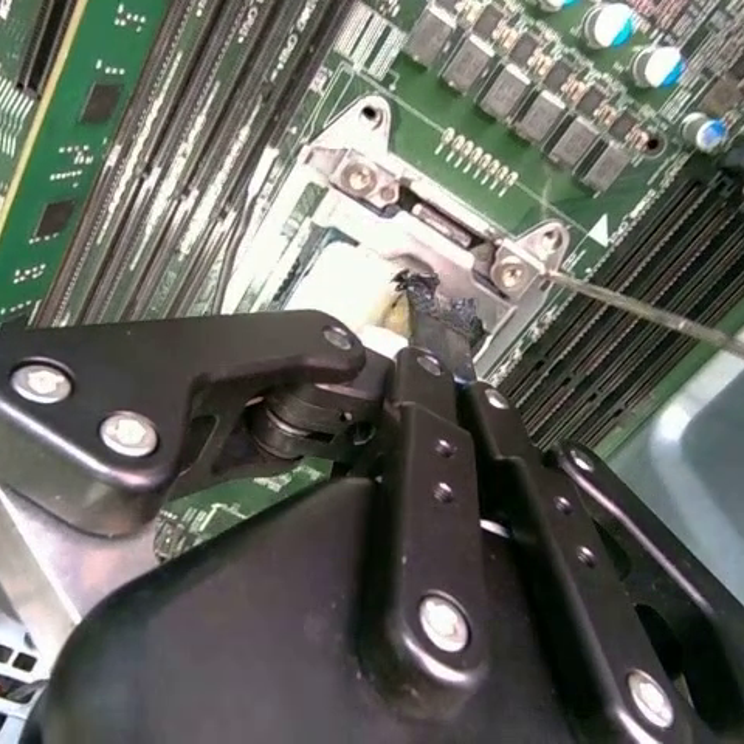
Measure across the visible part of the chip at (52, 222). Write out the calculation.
Physical span: about 1.0 cm
Edge pixels: (45, 238), (64, 200)
Apparent span = sqrt((64 - 45)^2 + (238 - 200)^2) = 42 px
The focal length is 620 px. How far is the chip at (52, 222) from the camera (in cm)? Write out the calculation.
Depth = focal length * physical span / apparent span = 620 * 1.0 / 42 = 14.8 cm
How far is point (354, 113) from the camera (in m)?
0.145
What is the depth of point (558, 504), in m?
0.096
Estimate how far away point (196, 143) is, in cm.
14.7
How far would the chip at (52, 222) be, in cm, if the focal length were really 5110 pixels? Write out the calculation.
Depth = focal length * physical span / apparent span = 5110 * 1.0 / 42 = 121.7 cm
